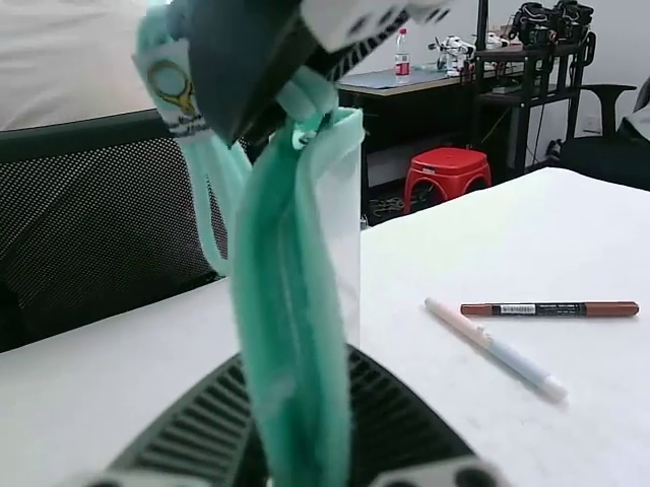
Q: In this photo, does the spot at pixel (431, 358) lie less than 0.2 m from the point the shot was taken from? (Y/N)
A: N.
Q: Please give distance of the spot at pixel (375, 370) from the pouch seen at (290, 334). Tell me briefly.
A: It's about 0.025 m.
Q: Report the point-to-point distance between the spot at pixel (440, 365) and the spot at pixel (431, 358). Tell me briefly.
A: Just about 0.011 m.
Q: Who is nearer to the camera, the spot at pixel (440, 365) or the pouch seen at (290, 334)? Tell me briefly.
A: Closer: the pouch seen at (290, 334)
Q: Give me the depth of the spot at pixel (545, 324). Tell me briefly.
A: It's roughly 0.437 m from the lens.
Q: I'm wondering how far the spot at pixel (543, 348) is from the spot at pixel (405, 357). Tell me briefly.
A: Best guess: 0.120 m.
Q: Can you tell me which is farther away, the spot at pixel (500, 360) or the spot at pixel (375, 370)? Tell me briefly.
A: That's the spot at pixel (500, 360).
